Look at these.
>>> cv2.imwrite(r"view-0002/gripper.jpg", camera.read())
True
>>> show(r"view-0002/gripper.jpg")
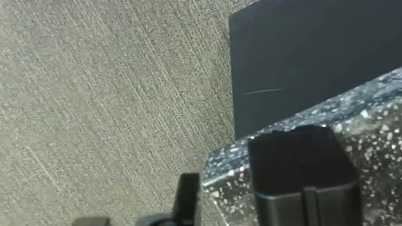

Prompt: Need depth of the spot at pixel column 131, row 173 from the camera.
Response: Depth: 45.3 inches.

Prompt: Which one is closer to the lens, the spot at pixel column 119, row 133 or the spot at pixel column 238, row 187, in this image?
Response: the spot at pixel column 238, row 187

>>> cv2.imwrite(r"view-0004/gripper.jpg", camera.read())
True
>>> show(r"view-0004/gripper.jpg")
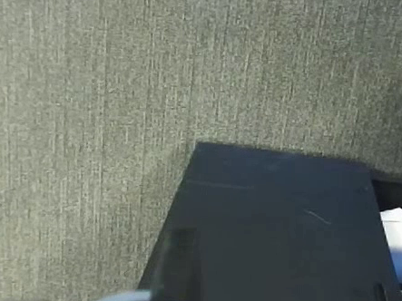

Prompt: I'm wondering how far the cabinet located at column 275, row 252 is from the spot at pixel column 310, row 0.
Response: Close to 20.7 inches.

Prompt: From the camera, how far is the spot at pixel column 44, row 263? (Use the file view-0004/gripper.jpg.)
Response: About 56.2 inches from the camera.

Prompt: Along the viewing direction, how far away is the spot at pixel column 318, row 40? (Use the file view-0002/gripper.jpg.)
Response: The camera is 15.5 inches from the spot at pixel column 318, row 40.

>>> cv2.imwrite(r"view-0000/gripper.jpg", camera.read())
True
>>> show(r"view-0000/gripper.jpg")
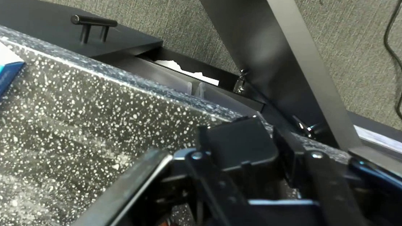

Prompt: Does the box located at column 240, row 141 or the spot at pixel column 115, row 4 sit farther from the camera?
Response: That's the spot at pixel column 115, row 4.

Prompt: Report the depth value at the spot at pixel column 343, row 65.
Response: 41.5 inches.

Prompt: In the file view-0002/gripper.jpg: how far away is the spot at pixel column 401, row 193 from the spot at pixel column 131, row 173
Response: 39.4 inches or so.

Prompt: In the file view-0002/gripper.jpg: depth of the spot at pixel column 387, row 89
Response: The camera is 8.1 inches from the spot at pixel column 387, row 89.

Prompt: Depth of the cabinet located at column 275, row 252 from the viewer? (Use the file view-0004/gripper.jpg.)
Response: Maybe 33.3 inches.

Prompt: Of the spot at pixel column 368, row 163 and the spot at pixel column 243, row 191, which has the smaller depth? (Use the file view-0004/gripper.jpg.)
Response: The spot at pixel column 243, row 191 is closer.

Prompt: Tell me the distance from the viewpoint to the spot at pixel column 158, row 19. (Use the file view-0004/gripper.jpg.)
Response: 48.4 inches, roughly.

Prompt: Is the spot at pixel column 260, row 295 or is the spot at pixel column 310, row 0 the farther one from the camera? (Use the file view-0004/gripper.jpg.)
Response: The spot at pixel column 310, row 0, it's more distant.

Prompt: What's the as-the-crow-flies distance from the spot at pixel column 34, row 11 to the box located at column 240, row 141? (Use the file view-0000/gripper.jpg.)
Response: Around 16.4 inches.

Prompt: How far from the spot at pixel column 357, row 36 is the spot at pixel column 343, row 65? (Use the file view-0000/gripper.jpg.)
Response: Roughly 4.4 inches in a straight line.

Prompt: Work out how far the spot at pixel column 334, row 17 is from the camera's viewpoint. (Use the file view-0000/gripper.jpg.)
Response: Roughly 39.5 inches.

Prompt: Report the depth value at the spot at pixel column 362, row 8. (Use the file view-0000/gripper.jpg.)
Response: The camera is 39.1 inches from the spot at pixel column 362, row 8.

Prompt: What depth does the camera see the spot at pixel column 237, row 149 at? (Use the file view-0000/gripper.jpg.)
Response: The camera is 5.5 inches from the spot at pixel column 237, row 149.

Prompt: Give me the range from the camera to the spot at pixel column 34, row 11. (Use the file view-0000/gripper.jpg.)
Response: About 15.9 inches from the camera.

